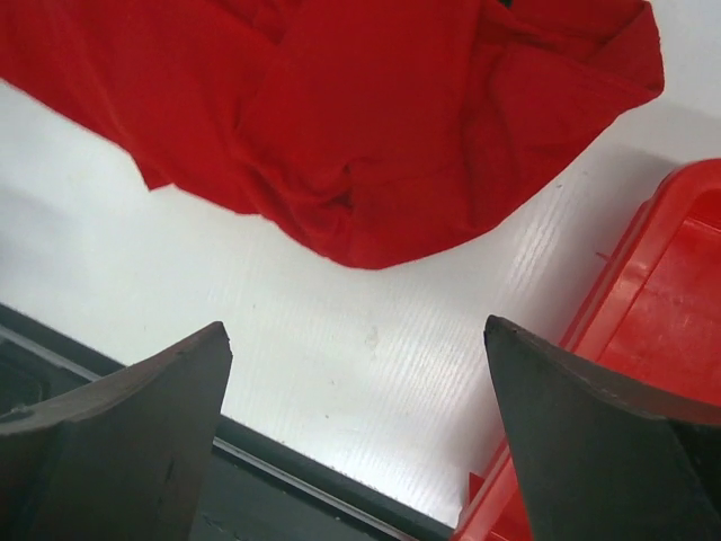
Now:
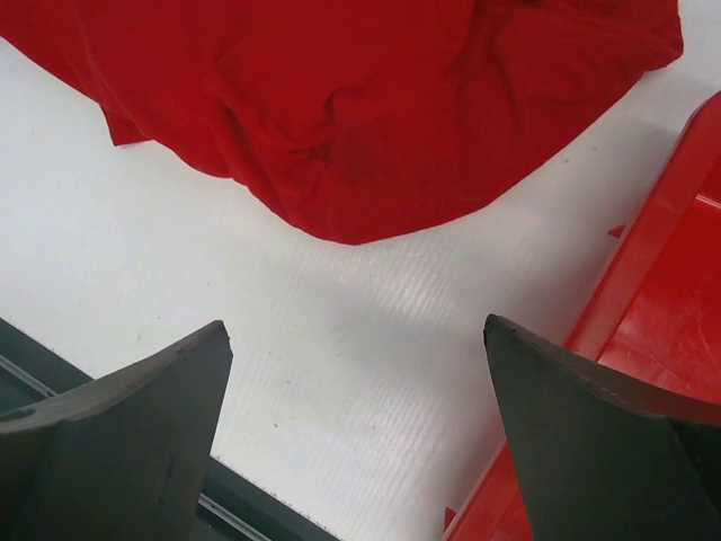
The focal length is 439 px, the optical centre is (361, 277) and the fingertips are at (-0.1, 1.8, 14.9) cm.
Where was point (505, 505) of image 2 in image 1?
[514, 488]
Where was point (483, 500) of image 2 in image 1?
[503, 479]
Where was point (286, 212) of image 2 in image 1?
[314, 246]
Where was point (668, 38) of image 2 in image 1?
[647, 81]
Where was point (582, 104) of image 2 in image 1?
[572, 142]
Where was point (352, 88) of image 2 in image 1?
[367, 157]
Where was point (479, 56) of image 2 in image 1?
[477, 98]
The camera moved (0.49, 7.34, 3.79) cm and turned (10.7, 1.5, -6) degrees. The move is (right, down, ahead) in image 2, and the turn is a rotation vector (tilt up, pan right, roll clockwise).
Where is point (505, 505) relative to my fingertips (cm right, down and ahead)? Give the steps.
In image 1: (514, 488)
Lens distortion: small
With the camera's turn undone = (514, 488) rotated by (-10.7, -1.5, 6) degrees = (489, 615)
Shift in y = 615 − 505 = 110 px
Pixels from centre = 615 − 277 = 338 px
Depth = (focal length × move down − pixels from centre × move ahead) / shift = (439 × 7.34 − 338 × 3.79) / 110 = (3222.26 − 1281.02) / 110 = 1941.24 / 110 = 17.6 cm
Right of the camera = (x − centre x) × depth / focal length = (505 − 361) × 17.6 / 439 = 5.8 cm
Down from the camera = (y − centre y) × depth / focal length = (505 − 277) × 17.6 / 439 = 9.1 cm
Offset = (right, down, depth) − fingertips = (5.8, 9.1, 17.6) − (-0.1, 1.8, 14.9) = (5.9, 7.3, 2.7) cm
Between the fingers? no
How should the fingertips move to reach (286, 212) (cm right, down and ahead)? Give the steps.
In image 1: (314, 246)
Lens distortion: small
With the camera's turn undone = (314, 246) rotated by (-10.7, -1.5, 6) degrees = (301, 323)
Shift in y = 323 − 212 = 111 px
Pixels from centre = 323 − 277 = 46 px
Depth = (focal length × move down − pixels from centre × move ahead) / shift = (439 × 7.34 − 46 × 3.79) / 111 = (3222.26 − 174.34) / 111 = 3047.92 / 111 = 27.5 cm
Right of the camera = (x − centre x) × depth / focal length = (286 − 361) × 27.5 / 439 = -4.7 cm
Down from the camera = (y − centre y) × depth / focal length = (212 − 277) × 27.5 / 439 = -4.1 cm
Offset = (right, down, depth) − fingertips = (-4.7, -4.1, 27.5) − (-0.1, 1.8, 14.9) = (-4.6, -5.9, 12.6) cm
Between the fingers? no
